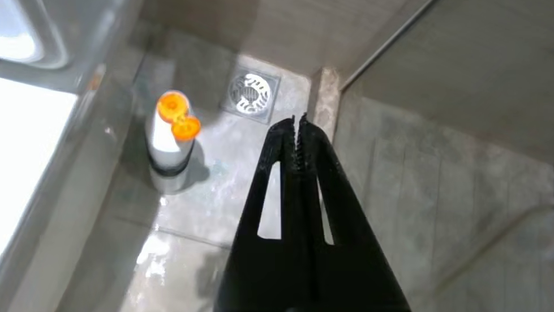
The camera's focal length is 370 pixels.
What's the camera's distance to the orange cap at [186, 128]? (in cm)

Around 37.5 cm.

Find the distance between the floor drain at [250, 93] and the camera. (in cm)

Around 70.0 cm.

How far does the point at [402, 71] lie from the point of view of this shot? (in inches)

Around 25.0 in.

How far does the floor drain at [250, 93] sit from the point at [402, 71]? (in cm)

Around 27.6 cm.

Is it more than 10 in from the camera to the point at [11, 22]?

No.

